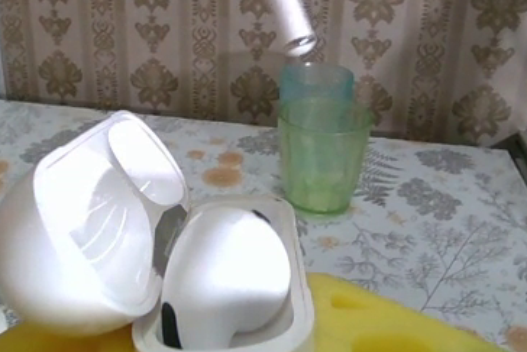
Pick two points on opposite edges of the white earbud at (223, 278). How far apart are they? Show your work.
True size ≈ 1.5 cm
Opposite edges: (165, 275), (290, 282)
Size in the image = √((290 − 165)² + (282 − 275)²) = 125 px
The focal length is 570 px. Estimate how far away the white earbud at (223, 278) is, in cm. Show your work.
Distance = focal length × true size ÷ size in the image = 570 × 1.5 ÷ 125 = 6.8 cm
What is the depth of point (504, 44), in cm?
65.6
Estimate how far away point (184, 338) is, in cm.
6.3
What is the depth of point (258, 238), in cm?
6.7
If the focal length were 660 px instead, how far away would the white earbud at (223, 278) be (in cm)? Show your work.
Distance = focal length × true size ÷ size in the image = 660 × 1.5 ÷ 125 = 7.9 cm
